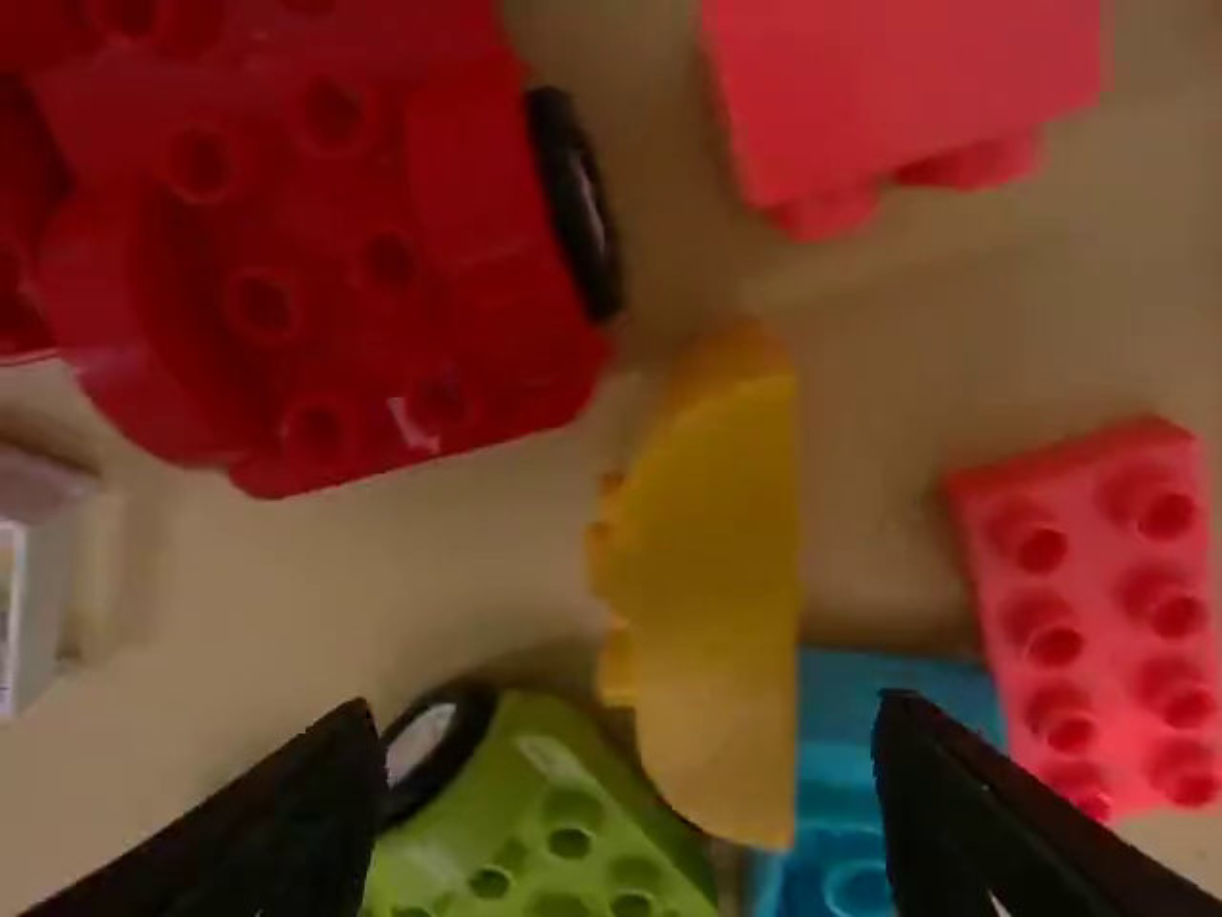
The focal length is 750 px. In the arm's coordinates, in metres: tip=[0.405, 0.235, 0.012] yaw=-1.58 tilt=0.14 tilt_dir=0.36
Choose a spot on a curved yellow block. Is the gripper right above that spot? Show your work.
Curved yellow block: at (716, 593)
Where the gripper would land: (631, 731)
Offset right in the picture ≈ 0.010 m
Offset up in the picture ≈ 0.020 m
Picture right, in the arm's axes = (cos(yaw), sin(yaw)) = (cos(-1.58), sin(-1.58)) = (-0.009, -1.000)
Picture up, in the arm's axes = (-sin(yaw), cos(yaw)) = (1.000, -0.009)
Move = offset right * picture right + offset up * picture up = 0.010 * (-0.009, -1.000) + 0.020 * (1.000, -0.009) = (0.020, -0.010) m
Goal = tip + move = (0.405, 0.235) + (0.020, -0.010) = (0.425, 0.225) m
Distance to move = sqrt(0.020^2 + (-0.010)^2) = 0.022 m
Lined up (within 0.02 m)? 0.022 >= 0.02, so no
